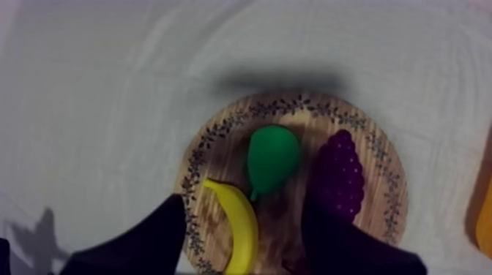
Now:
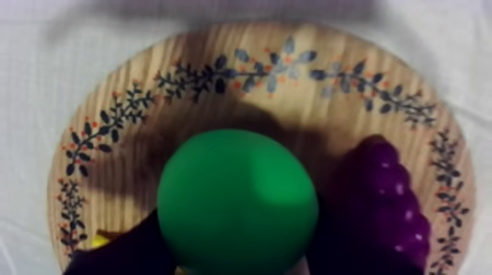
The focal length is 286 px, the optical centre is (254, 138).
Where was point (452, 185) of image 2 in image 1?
[383, 160]
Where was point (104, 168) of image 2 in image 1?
[219, 144]
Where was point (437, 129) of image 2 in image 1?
[368, 130]
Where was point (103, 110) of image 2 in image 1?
[224, 119]
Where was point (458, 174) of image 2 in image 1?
[386, 154]
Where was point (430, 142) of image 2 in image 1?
[366, 137]
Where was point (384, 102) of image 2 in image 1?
[339, 119]
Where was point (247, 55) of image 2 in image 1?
[284, 101]
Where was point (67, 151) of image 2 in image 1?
[202, 136]
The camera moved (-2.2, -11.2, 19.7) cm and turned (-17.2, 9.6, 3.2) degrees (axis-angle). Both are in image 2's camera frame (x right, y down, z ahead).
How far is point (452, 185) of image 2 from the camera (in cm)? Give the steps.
Match in image 1: (383, 160)
Lens distortion: too large to triangulate
Estimated depth ≈ 14.8 cm
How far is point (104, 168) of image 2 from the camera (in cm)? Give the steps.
Match in image 1: (219, 144)
Lens distortion: too large to triangulate
Estimated depth ≈ 14.6 cm
